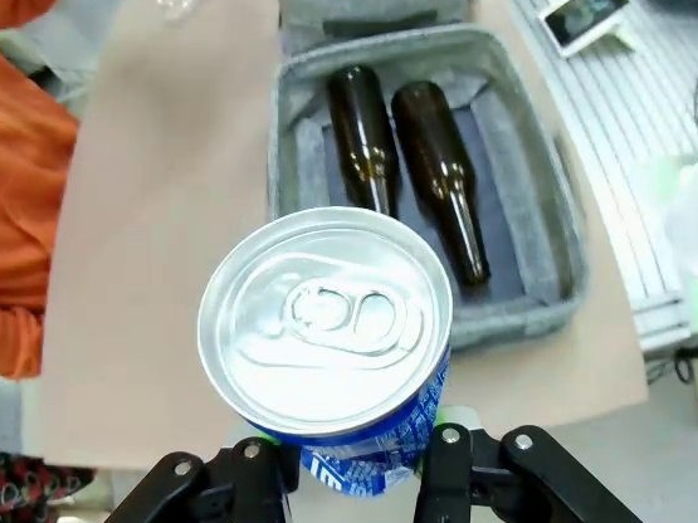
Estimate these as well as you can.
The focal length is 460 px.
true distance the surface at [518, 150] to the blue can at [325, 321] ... 36.2cm
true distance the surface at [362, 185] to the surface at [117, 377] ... 30.1cm
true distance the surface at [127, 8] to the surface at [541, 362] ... 81.5cm
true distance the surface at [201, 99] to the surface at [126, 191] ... 14.4cm
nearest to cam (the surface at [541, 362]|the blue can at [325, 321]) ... The blue can at [325, 321]
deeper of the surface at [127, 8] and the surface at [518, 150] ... The surface at [127, 8]
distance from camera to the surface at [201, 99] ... 51.4cm
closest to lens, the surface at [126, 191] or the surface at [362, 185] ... The surface at [362, 185]
